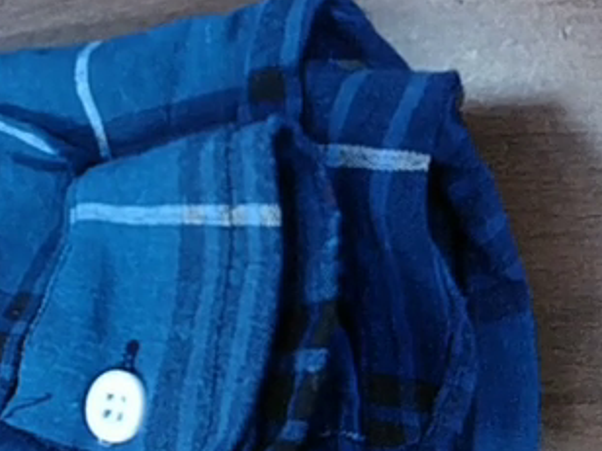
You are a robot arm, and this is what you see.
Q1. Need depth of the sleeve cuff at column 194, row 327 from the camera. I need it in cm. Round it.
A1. It's about 10cm away.

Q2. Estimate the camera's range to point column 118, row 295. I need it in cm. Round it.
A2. I'd estimate 10cm.

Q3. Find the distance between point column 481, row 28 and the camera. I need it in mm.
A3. Looks like 120mm.

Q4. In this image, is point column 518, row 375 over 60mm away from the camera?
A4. Yes

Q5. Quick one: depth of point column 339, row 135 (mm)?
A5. Somewhere near 105mm.

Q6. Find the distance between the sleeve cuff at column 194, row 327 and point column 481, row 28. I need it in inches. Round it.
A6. About 3in, straight-line.

